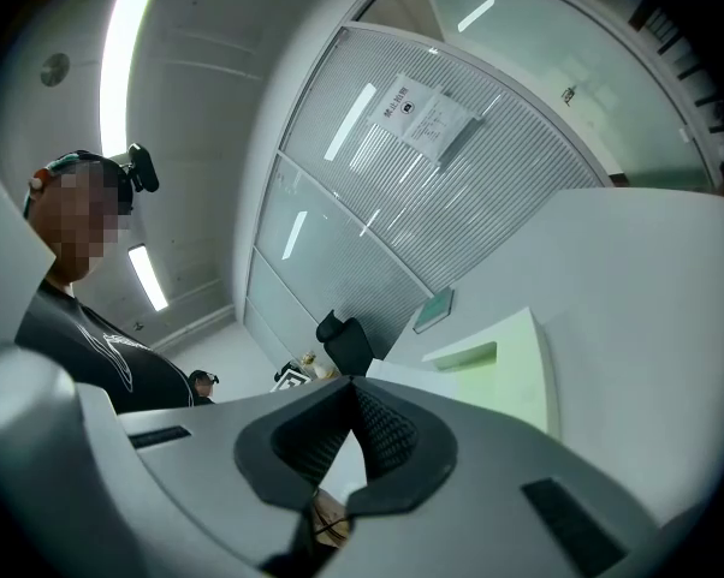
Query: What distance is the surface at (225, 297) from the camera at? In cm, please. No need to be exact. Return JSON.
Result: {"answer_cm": 339}
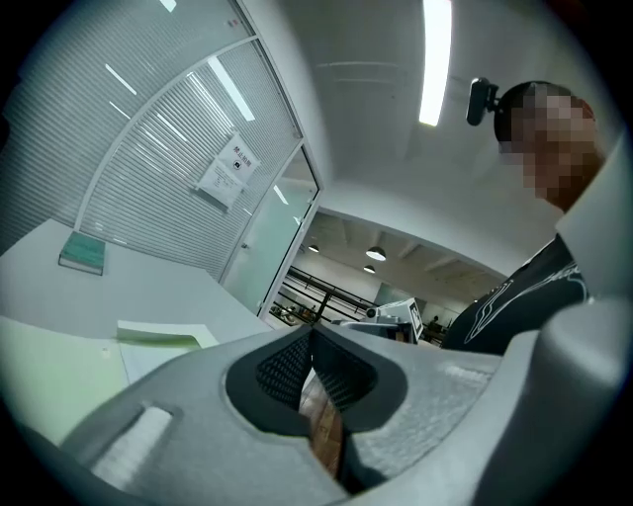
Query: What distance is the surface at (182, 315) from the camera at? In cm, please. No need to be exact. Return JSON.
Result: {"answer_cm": 40}
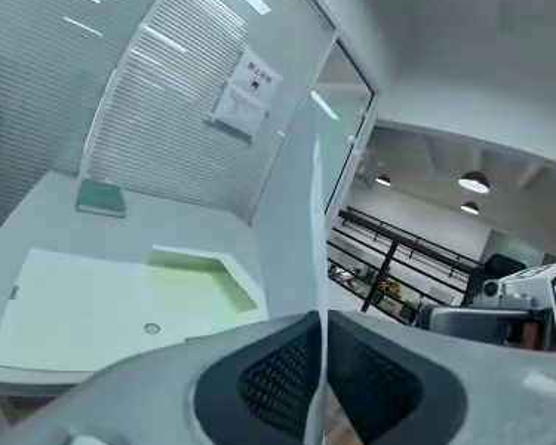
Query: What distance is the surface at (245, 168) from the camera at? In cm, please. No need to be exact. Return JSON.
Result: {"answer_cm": 152}
